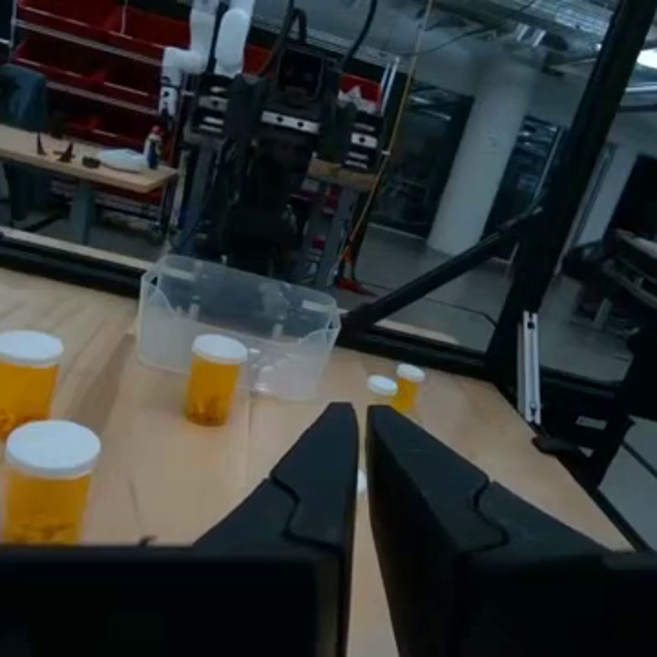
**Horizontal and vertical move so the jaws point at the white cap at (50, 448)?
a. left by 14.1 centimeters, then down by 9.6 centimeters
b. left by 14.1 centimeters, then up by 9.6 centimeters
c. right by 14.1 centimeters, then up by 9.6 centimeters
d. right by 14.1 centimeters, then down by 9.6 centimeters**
a. left by 14.1 centimeters, then down by 9.6 centimeters

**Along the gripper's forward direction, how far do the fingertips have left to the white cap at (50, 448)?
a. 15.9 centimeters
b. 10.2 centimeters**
a. 15.9 centimeters

